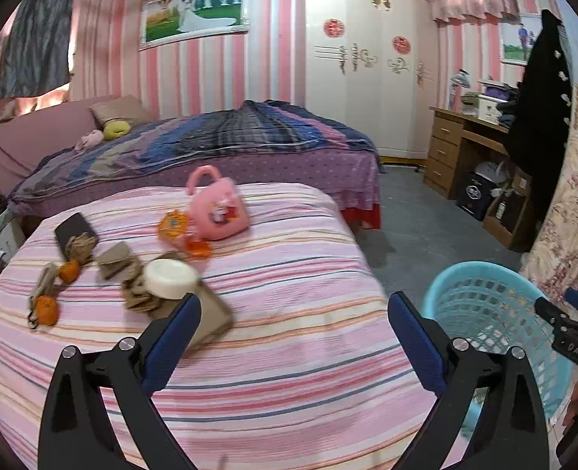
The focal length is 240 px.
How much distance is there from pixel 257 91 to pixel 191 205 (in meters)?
2.606

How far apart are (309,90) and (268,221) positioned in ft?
6.639

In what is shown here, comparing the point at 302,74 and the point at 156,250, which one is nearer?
the point at 156,250

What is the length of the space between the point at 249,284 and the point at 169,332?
17.2 cm

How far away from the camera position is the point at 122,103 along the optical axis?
1867mm

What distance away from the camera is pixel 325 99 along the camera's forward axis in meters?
1.950

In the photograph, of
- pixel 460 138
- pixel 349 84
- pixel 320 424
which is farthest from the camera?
pixel 349 84

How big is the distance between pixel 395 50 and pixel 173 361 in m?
2.769

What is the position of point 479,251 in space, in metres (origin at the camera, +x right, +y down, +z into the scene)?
(1.122, 0.107, 1.064)

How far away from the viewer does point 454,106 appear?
1.685 metres

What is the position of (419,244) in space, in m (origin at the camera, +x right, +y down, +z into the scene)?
(0.706, 0.057, 1.145)

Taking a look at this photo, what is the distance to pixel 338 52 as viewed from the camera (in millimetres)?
1697

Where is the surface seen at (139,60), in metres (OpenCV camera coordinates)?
(-1.784, -2.043, 1.814)

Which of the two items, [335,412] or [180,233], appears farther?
[180,233]

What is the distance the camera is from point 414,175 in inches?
83.61

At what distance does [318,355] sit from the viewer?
0.591 feet

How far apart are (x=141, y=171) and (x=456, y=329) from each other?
3.451ft

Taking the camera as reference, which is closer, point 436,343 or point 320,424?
point 436,343

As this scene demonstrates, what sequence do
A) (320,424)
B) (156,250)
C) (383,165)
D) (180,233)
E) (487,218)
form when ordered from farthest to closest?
(383,165)
(487,218)
(156,250)
(180,233)
(320,424)

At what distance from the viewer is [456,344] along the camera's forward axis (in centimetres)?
6.0

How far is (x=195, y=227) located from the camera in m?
0.297

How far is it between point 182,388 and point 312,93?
227.9cm

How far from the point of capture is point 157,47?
5.836 feet
